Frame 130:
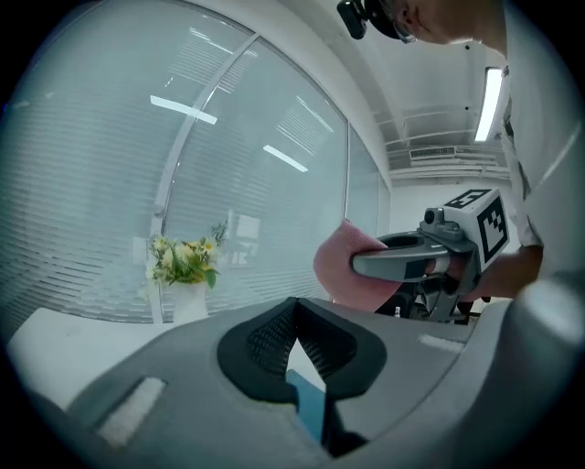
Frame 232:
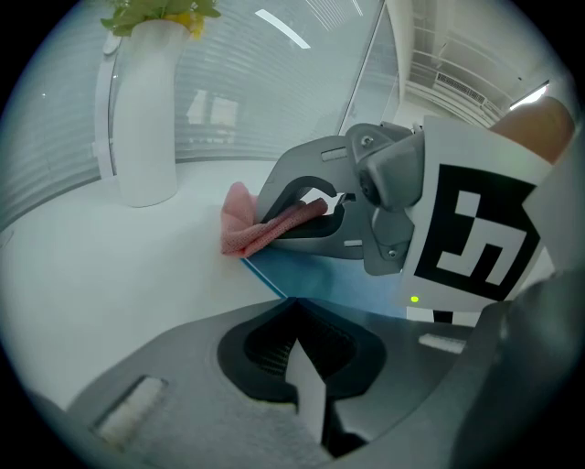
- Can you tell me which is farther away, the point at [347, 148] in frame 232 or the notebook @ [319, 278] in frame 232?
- The notebook @ [319, 278] in frame 232, by depth.
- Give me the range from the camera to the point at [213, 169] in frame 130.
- Depth: 43.5 centimetres.
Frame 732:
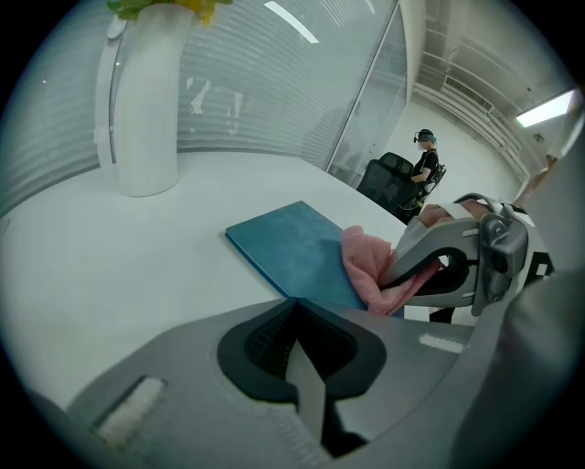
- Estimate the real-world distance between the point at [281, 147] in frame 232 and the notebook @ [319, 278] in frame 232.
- About 58.2 centimetres apart.
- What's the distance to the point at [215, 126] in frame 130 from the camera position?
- Close to 41.6 centimetres.
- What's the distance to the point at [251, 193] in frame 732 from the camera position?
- The point at [251, 193] in frame 732 sits about 23.1 centimetres away.
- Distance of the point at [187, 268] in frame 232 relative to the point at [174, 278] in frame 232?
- About 1.4 centimetres, straight-line.
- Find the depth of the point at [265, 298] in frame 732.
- The point at [265, 298] in frame 732 sits about 11.1 centimetres away.
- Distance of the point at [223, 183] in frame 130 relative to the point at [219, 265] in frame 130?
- I'd say 30.8 centimetres.
